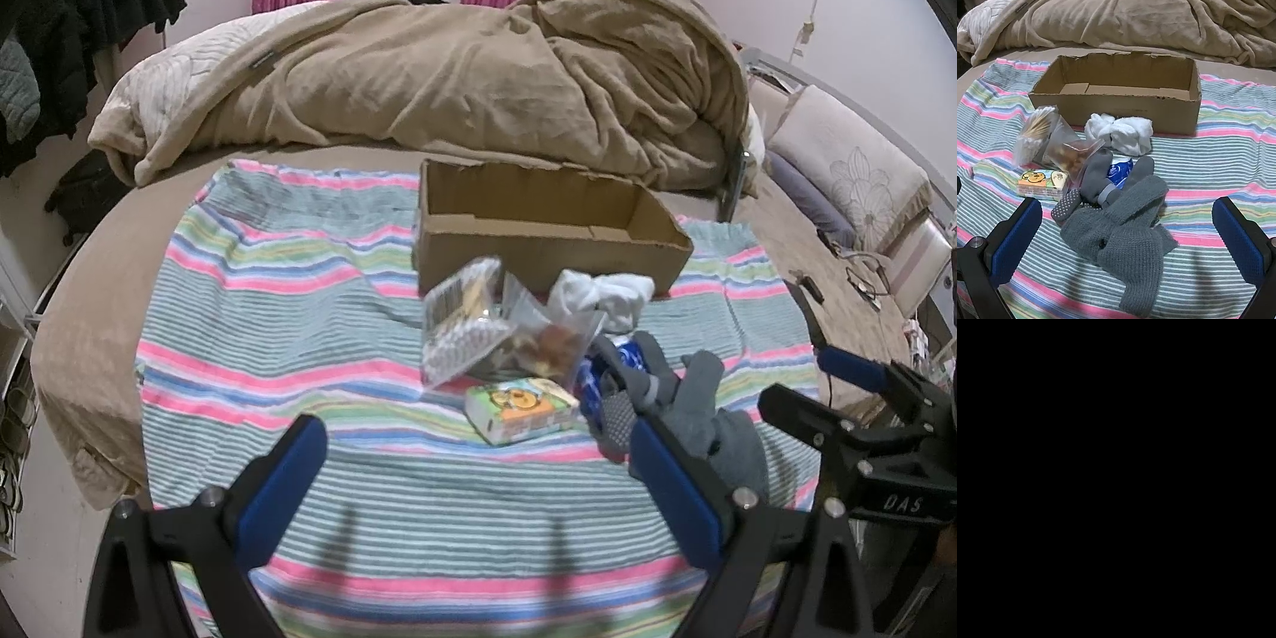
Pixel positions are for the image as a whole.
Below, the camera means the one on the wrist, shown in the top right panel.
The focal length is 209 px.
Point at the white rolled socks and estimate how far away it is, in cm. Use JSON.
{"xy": [1120, 131], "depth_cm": 26.3}
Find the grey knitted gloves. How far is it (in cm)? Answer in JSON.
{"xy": [1127, 238], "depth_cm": 15.7}
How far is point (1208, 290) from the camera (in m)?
0.138
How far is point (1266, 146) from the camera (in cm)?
28.0
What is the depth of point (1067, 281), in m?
0.158
